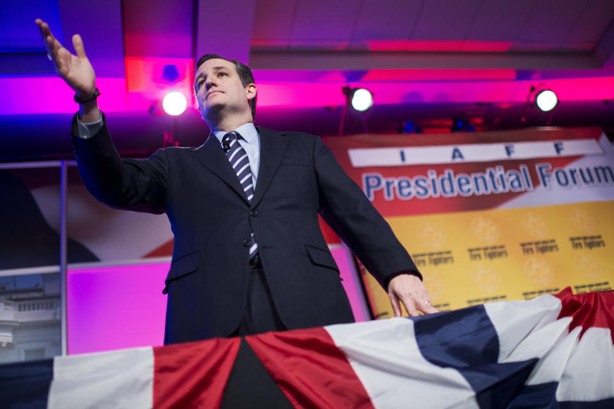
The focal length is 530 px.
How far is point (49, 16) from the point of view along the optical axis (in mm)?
3096

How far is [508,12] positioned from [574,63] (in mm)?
868

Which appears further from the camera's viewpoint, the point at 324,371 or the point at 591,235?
the point at 591,235

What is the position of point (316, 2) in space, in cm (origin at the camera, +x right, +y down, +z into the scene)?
(6, -128, 337)

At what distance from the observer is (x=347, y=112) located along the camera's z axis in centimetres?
418

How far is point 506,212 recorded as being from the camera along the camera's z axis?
12.3 ft

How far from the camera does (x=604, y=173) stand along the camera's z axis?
407cm

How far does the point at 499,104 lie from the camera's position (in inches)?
171

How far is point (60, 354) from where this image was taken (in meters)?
3.09

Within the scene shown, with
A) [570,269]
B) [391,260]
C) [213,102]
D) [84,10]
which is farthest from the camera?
[570,269]

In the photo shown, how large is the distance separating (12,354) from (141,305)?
76 cm

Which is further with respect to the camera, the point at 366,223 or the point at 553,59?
the point at 553,59

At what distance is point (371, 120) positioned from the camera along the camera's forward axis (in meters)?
4.37

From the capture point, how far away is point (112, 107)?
144 inches

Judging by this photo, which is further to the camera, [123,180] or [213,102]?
[213,102]

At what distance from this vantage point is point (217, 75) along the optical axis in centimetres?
177

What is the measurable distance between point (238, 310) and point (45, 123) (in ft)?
10.3

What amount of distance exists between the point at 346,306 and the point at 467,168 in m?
2.90

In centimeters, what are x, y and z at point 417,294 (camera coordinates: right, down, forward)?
(26, 21, 125)

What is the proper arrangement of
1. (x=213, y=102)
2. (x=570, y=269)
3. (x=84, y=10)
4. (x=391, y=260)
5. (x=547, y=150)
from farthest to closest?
(x=547, y=150) → (x=570, y=269) → (x=84, y=10) → (x=213, y=102) → (x=391, y=260)

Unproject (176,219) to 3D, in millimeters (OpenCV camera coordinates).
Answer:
(-351, 41, 1427)

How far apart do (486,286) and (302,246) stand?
2336 millimetres

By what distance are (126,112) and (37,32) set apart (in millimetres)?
749
